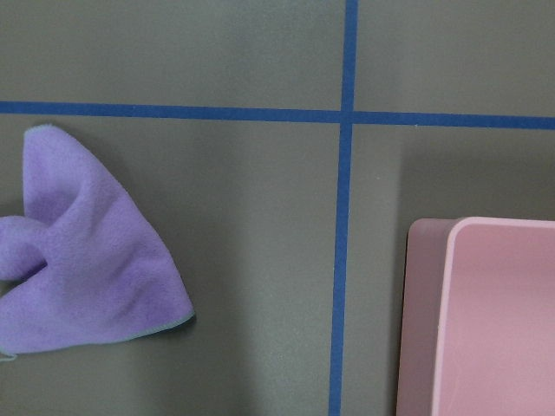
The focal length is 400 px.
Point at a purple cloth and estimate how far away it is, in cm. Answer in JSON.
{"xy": [95, 272], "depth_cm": 27.8}
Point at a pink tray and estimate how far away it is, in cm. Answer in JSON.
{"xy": [479, 340], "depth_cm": 33.2}
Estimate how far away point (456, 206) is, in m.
0.33
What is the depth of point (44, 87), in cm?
32.8
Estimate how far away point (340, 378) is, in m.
0.34
